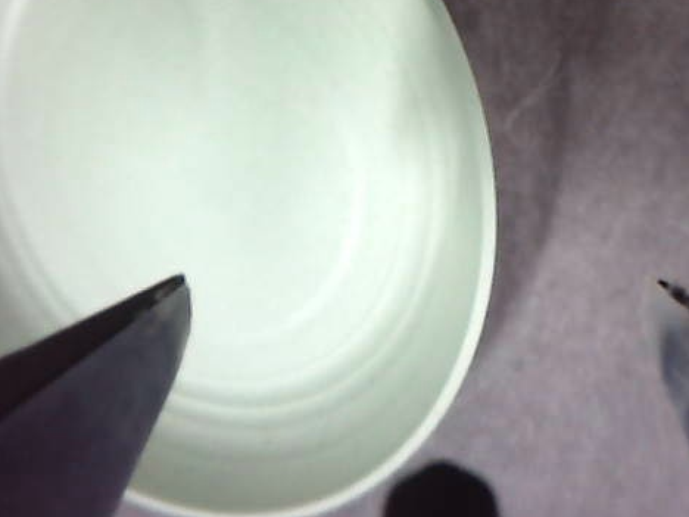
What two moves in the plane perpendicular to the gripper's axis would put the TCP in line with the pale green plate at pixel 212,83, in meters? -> Go 0.065 m to the left and 0.024 m up.
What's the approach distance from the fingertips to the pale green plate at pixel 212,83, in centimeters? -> The pale green plate at pixel 212,83: 7.7 cm.
